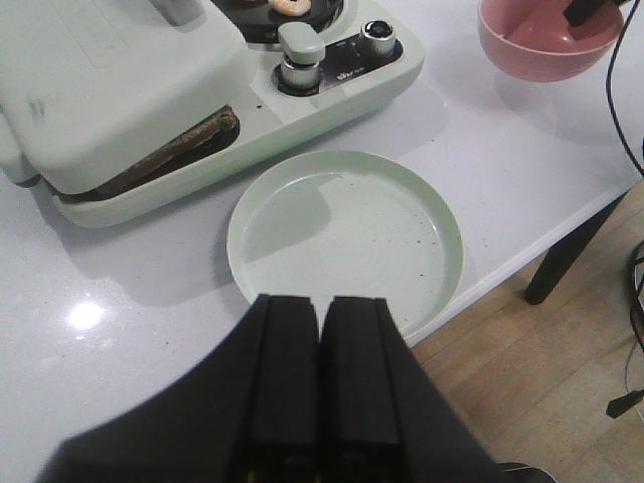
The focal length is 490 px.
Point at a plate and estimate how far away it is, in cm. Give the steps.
Location: (332, 223)
Opposite edges: (233, 215), (462, 259)
Size in the image = √((462 - 233)² + (259 - 215)²) = 233 px
Physical size ≈ 18.3 cm
Depth = focal length · physical size / size in the image = 490 · 18.3 / 233 = 38.5 cm
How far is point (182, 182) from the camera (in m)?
0.375
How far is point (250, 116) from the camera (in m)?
0.403
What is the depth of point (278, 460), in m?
0.071
